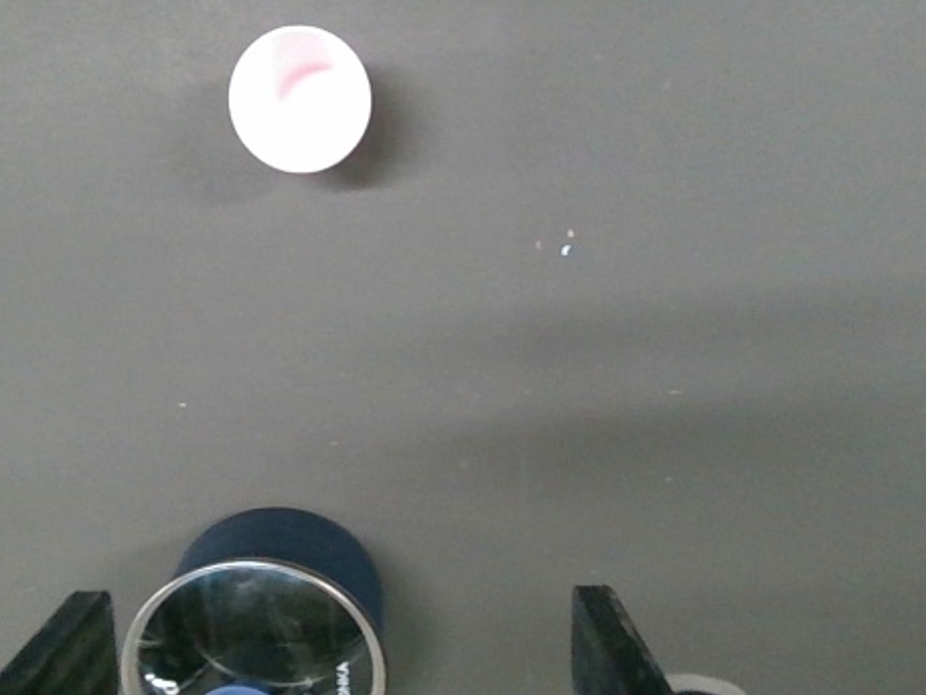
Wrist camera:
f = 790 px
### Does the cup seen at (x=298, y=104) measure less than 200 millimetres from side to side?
Yes.

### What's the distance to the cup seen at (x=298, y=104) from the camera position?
0.481 metres.

